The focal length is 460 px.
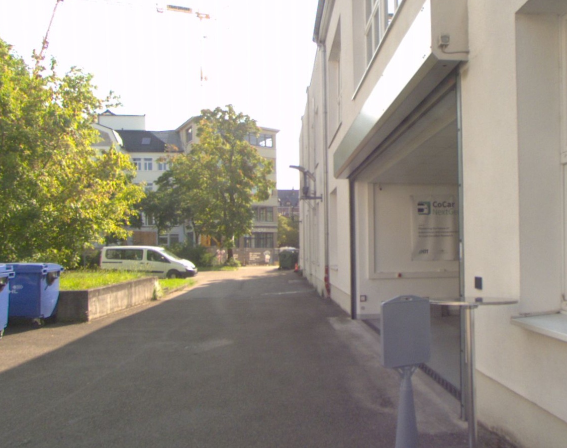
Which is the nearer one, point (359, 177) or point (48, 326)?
point (359, 177)

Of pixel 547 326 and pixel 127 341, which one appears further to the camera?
pixel 127 341

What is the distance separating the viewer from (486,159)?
3471 mm

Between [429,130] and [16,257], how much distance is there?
12439mm

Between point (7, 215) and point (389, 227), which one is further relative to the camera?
point (7, 215)

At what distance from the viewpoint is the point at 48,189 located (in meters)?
14.6

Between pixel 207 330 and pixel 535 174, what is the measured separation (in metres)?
8.35

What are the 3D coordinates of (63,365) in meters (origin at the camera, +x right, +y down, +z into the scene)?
(-3.30, 2.18, 7.27)

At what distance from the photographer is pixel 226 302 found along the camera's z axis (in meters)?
15.6

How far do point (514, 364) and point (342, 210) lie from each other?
28.5ft

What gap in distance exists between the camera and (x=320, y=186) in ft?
52.5

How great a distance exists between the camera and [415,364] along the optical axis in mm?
2670

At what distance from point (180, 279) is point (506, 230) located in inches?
880

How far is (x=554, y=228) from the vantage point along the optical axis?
2.97 m

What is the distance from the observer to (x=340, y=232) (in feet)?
39.9

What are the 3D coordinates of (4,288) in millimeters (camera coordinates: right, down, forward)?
(-4849, 1176, 8620)

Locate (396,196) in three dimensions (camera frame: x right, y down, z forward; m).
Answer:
(2.62, -0.61, 10.17)

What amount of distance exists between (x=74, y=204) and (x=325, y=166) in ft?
24.8

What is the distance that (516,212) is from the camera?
296 centimetres

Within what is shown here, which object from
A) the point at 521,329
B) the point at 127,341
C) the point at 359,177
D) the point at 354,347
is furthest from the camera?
the point at 359,177

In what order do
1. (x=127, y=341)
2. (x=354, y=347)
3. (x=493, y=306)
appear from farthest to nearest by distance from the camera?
(x=127, y=341) → (x=354, y=347) → (x=493, y=306)

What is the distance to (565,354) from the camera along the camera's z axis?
2843 mm

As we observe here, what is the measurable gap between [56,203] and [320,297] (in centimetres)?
865
